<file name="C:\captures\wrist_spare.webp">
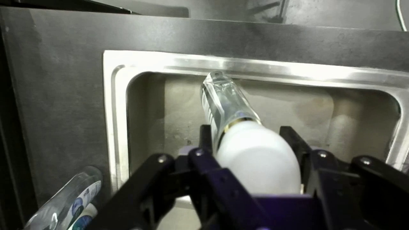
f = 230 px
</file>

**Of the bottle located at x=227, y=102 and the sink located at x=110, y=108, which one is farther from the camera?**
the sink

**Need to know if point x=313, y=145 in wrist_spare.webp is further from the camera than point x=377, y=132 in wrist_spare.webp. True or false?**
true

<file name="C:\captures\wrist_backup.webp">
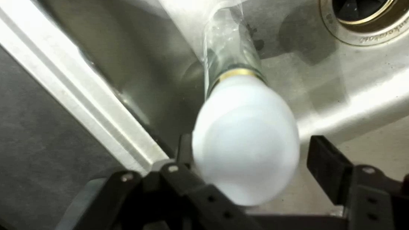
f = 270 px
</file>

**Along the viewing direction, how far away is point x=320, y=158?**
14.9 centimeters

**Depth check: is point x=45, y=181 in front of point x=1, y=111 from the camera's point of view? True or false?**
false

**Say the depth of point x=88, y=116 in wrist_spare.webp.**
45.3 centimeters

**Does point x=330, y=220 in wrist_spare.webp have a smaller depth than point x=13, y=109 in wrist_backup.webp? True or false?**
true

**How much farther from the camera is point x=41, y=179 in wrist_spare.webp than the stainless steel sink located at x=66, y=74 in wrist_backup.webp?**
30.1 centimeters

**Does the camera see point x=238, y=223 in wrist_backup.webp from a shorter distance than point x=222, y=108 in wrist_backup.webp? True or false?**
true

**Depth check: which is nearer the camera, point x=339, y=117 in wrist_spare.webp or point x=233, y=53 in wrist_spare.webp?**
point x=233, y=53 in wrist_spare.webp

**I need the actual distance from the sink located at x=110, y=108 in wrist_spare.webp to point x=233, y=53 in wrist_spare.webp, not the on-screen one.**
24.7 centimeters

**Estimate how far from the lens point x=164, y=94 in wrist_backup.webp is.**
27.9 centimeters

